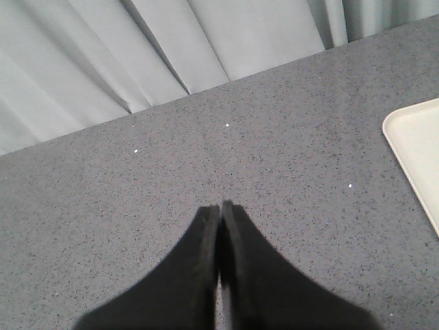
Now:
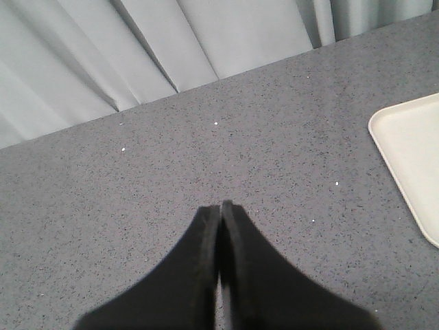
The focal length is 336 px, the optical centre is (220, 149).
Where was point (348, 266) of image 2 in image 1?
[362, 269]
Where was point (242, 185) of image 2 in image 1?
[254, 187]
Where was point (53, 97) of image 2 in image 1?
[67, 100]
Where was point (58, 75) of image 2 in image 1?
[72, 78]
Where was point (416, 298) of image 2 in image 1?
[432, 302]
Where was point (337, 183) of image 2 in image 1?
[350, 186]
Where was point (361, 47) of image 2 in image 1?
[374, 48]
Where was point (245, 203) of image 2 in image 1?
[257, 204]
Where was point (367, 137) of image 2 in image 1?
[381, 138]
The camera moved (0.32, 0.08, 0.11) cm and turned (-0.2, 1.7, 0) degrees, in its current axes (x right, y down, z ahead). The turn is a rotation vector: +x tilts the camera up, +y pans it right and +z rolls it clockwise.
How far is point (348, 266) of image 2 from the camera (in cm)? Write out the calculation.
Same point in image 1: (362, 269)
Lens distortion: small
Without the rotation = (362, 269) rotated by (0.2, -1.7, 0) degrees = (350, 266)
Shift in x = 350 - 348 = 2 px, too small to triangulate
Estimated depth ≈ 38.2 cm
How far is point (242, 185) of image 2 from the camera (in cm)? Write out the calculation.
Same point in image 1: (254, 187)
Lens distortion: small
Without the rotation = (254, 187) rotated by (0.2, -1.7, 0) degrees = (244, 186)
Shift in x = 244 - 242 = 2 px, too small to triangulate
Estimated depth ≈ 50.0 cm
